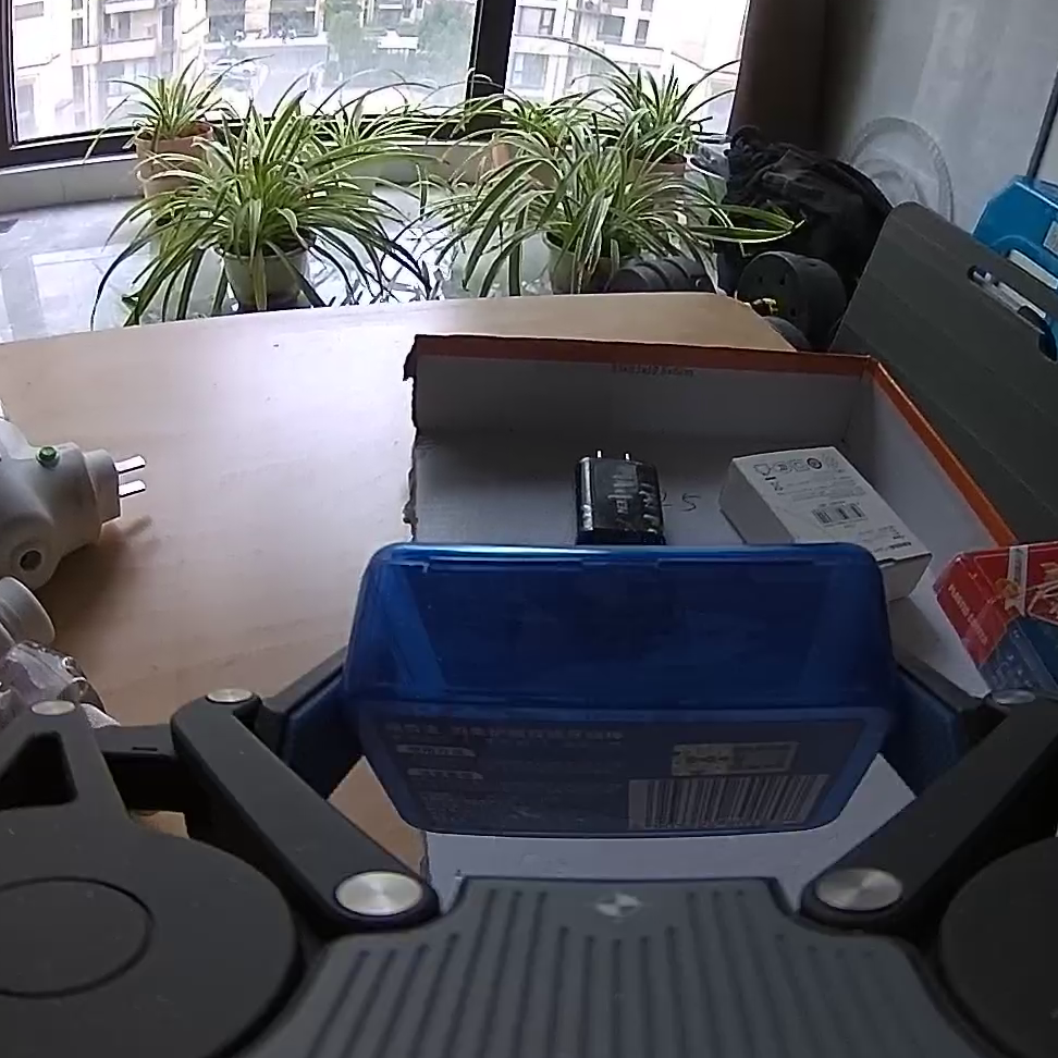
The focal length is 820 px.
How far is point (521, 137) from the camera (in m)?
1.35
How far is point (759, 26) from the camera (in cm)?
155.7
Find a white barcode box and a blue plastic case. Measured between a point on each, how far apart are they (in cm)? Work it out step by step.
White barcode box: at (792, 495), depth ~ 33.2 cm
Blue plastic case: at (545, 692), depth ~ 11.5 cm
Gap across the image ~ 8.4 cm
Depth gap = 33.2 - 11.5 = 21.7 cm
Distance = sqrt(gap across the image**2 + depth gap**2) = sqrt(8.4**2 + 21.7**2) = 23.3 cm
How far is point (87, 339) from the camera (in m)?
0.40
